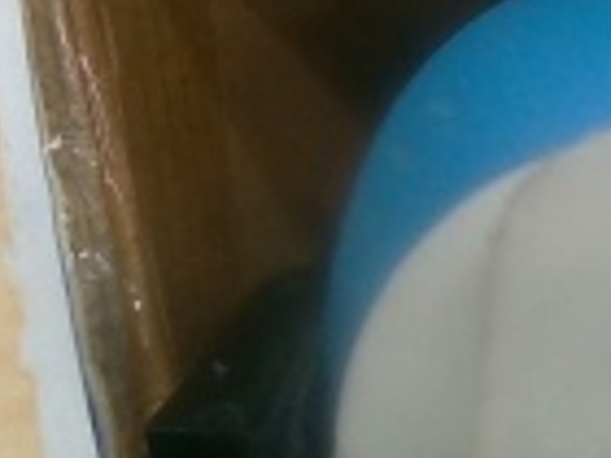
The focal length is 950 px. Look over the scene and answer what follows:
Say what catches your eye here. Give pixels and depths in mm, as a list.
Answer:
- open cardboard box [250, 54]: 136 mm

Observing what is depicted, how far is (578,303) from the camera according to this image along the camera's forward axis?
0.207 feet

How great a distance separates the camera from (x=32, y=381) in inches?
12.01

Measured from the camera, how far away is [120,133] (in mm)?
104

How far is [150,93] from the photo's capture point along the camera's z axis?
11.1 cm

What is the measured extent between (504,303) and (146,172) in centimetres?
5.4

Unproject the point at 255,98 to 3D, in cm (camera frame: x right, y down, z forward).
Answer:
(-0.6, -1.8, 13.7)

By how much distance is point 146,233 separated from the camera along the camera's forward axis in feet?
0.349

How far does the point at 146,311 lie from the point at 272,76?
6.1 cm

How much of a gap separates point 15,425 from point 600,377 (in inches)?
10.75

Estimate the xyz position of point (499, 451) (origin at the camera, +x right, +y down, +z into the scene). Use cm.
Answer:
(1.3, 1.5, 6.4)

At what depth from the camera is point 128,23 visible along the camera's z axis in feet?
0.354

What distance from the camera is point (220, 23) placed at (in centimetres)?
12.9

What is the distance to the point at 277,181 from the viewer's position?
0.417 ft
